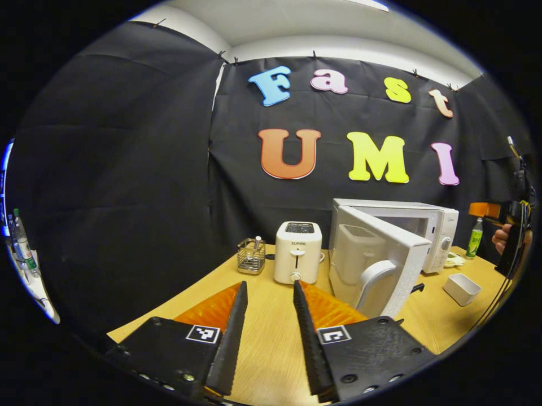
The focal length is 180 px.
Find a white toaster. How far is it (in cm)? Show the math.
Pixel: (298, 237)
Edge pixels: (275, 251), (320, 254)
Size in pixels = sqrt((320 - 275)**2 + (254 - 251)**2) = 45 px
Actual size ~ 11.9 cm
Distance = focal length * actual size / size in pixels = 180 * 11.9 / 45 = 47.6 cm
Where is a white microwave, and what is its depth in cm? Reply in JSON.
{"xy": [429, 220], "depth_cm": 38.7}
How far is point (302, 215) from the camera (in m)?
0.89
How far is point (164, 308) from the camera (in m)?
0.28
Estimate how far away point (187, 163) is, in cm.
77.0
